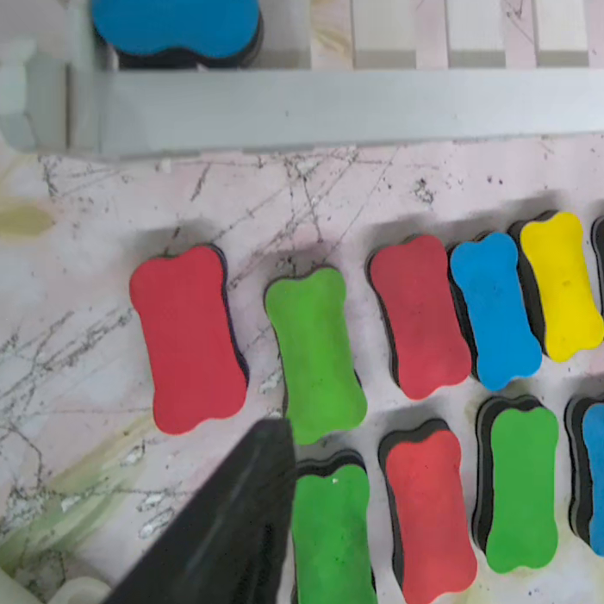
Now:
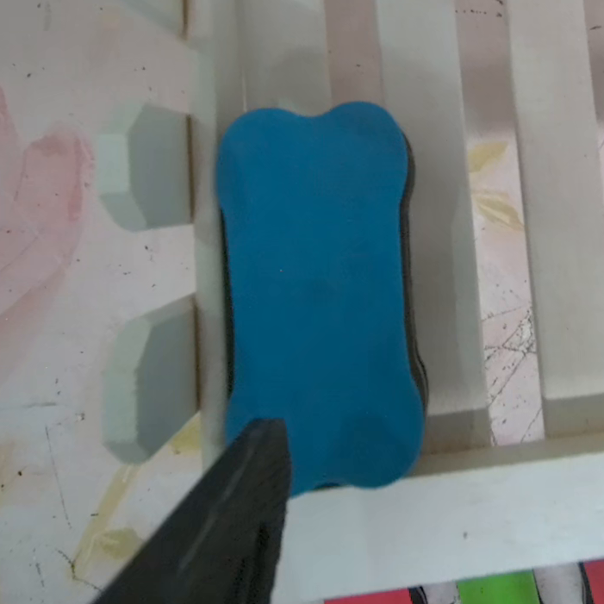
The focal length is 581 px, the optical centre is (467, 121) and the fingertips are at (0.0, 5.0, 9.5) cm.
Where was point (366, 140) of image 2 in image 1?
out of view
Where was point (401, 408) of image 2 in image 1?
[241, 1]
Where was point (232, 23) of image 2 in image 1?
out of view
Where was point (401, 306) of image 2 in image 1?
out of view
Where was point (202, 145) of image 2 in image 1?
out of view
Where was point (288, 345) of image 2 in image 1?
out of view
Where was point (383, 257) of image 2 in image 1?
out of view
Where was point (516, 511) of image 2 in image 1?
[329, 99]
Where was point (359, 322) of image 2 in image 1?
out of view
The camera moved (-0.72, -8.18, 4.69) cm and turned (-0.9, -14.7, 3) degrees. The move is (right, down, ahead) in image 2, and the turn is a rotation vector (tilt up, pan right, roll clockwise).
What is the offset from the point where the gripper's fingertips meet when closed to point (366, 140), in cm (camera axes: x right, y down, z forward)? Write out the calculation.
Same point in image 1: out of view, so can't triangulate
Depth by eye: about 11.8 cm
Right of the camera = (x - centre x) * depth / focal length = (366 - 467) * 11.8 / 581 = -2.1 cm
Down from the camera = (y - centre y) * depth / focal length = (140 - 121) * 11.8 / 581 = 0.4 cm
Offset = (right, down, depth) - fingertips = (-2.1, 0.4, 11.8) - (0.0, 5.0, 9.5) = (-2.1, -4.6, 2.3) cm
Would the fingertips close on that exact spot? no
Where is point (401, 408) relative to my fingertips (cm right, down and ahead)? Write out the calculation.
Same point in image 1: (241, 1)
Lens distortion: small
With the camera's turn undone = (241, 1) rotated by (0.9, 14.7, -3) degrees = (394, 7)
Shift in y = 7 - 408 = -401 px
Pixels from centre = 7 - 121 = -114 px
Depth = (focal length * move down - pixels from centre * move ahead) / shift = (581 * (-8.18) - (-114) * 4.69) / (-401) = (-4752.58 - (-534.66)) / (-401) = -4217.92 / (-401) = 10.5 cm
Right of the camera: about -1.2 cm
Down from the camera: about 4.9 cm
Offset = (right, down, depth) - fingertips = (-1.2, 4.9, 10.5) - (0.0, 5.0, 9.5) = (-1.2, -0.1, 1.0) cm
Would the fingertips close on that exact spot? maybe
